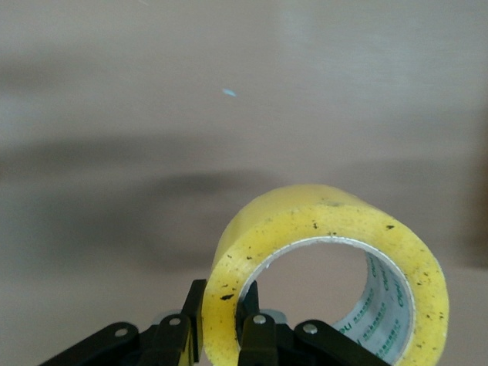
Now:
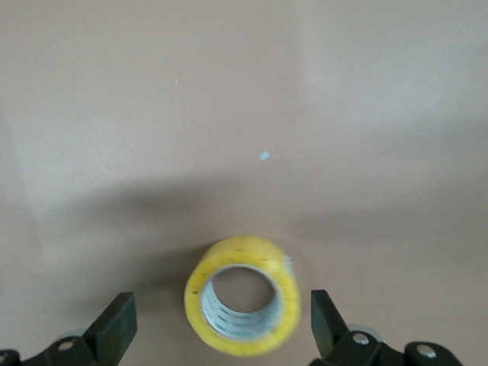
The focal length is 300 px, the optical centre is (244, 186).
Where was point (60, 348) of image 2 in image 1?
on the gripper
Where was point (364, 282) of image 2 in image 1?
hidden
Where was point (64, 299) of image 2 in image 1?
[24, 223]
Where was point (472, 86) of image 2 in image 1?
[456, 40]
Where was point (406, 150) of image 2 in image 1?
[380, 102]
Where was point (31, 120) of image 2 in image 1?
out of view
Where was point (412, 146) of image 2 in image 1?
[387, 97]
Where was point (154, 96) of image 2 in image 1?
[124, 14]
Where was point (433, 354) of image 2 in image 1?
on the gripper
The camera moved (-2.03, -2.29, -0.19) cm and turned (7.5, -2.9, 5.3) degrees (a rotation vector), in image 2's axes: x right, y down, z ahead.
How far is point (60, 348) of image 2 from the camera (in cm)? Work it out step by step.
In image 1: it moves with the camera, so can't triangulate
Estimated depth ≈ 10.1 cm
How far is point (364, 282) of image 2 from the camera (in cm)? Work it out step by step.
In image 1: hidden, so can't triangulate
Estimated depth ≈ 32.8 cm
